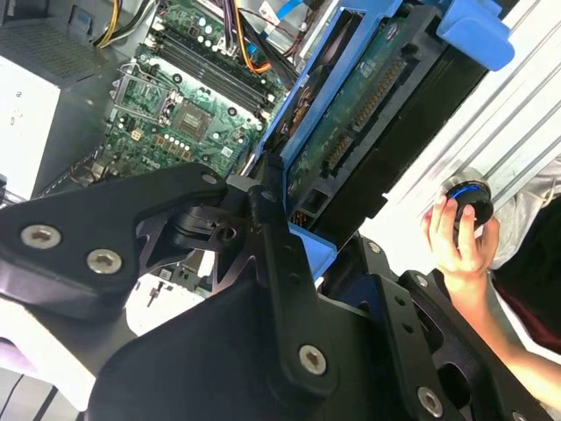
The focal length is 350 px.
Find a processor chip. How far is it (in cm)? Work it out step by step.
Pixel: (191, 120)
Opposite edges: (177, 111), (207, 129)
Apparent size = √((207 - 177)² + (129 - 111)²) = 35 px
Actual size ≈ 4.3 cm
Distance = focal length · actual size / apparent size = 350 · 4.3 / 35 = 43.0 cm
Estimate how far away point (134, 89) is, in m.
0.417
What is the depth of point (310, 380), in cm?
5.9
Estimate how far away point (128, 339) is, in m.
0.066
